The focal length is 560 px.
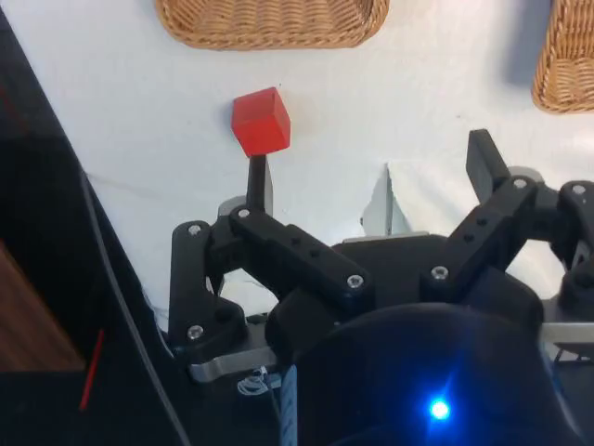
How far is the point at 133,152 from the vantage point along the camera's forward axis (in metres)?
0.685

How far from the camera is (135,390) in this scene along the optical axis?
1.143 metres

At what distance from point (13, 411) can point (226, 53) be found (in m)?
0.924

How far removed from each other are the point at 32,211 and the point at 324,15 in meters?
1.185

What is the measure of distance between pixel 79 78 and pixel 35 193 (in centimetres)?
98.8

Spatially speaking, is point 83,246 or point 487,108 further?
point 83,246

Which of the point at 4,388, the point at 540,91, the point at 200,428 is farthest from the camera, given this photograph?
the point at 4,388

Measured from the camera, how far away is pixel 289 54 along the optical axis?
0.583m

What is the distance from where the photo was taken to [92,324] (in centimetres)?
123.9

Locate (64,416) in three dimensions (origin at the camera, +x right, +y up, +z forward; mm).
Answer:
(-463, -363, 1125)

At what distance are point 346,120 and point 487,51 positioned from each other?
162 mm

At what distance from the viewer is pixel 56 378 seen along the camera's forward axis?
117.4 centimetres

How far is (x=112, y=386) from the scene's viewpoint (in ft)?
3.784

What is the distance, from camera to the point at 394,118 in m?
0.641

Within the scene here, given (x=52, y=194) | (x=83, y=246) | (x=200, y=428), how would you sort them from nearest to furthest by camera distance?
(x=200, y=428), (x=83, y=246), (x=52, y=194)

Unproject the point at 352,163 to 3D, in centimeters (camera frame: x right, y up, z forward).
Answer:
(6.5, 8.6, 69.1)

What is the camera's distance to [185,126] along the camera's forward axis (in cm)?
65.4

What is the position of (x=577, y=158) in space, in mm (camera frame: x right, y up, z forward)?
(335, 89, 683)

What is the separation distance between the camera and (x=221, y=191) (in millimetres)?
733

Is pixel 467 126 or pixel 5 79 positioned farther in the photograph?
pixel 5 79

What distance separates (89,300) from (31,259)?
0.686 ft

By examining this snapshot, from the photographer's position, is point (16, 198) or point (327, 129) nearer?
point (327, 129)

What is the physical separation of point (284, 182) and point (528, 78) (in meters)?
0.302
